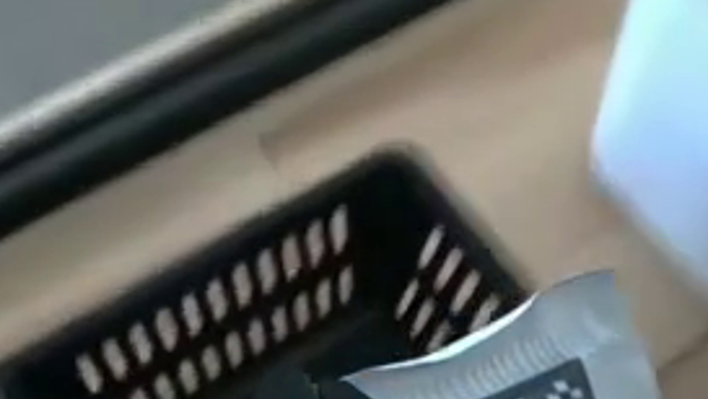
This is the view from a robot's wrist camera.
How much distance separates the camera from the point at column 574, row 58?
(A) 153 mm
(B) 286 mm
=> (B) 286 mm
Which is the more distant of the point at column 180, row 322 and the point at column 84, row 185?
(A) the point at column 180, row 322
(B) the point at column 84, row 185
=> (B) the point at column 84, row 185
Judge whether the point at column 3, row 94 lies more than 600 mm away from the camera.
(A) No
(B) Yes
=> (B) Yes
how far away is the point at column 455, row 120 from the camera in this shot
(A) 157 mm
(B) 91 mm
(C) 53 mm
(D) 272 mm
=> (D) 272 mm
